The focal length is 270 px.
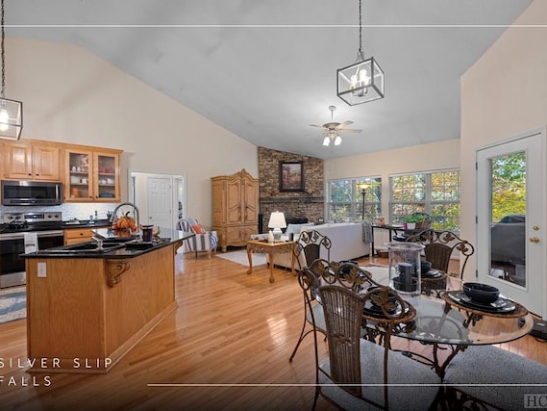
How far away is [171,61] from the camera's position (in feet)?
17.4

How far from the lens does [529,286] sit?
9.70ft

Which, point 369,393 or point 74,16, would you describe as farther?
point 74,16

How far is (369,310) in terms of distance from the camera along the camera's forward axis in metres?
1.39

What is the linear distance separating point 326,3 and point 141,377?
4.25 metres

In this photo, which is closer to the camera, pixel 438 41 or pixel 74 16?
pixel 438 41

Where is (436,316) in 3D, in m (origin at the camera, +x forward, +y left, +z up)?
(1.51, -0.92, -0.62)

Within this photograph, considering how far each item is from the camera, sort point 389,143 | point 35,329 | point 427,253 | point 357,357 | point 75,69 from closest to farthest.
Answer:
point 357,357
point 35,329
point 427,253
point 75,69
point 389,143

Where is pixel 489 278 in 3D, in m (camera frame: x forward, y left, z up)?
(3.54, -2.88, -0.97)

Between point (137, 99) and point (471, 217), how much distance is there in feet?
22.4

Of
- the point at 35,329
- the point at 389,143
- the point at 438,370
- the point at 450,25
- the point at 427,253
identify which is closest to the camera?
the point at 438,370

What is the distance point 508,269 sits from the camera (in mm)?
3290

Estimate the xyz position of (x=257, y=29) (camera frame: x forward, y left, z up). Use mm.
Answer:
(3984, 236, 2578)

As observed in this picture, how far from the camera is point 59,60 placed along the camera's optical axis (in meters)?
5.21

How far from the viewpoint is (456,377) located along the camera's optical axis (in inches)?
53.1

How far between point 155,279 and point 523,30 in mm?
4840

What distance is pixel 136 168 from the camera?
6152 mm

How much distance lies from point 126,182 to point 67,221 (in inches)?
55.6

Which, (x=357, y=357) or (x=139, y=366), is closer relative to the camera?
(x=357, y=357)

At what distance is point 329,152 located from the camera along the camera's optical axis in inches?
325

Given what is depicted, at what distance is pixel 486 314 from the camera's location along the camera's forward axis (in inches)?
54.2

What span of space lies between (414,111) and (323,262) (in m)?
4.87

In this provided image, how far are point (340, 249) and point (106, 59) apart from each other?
20.3 ft
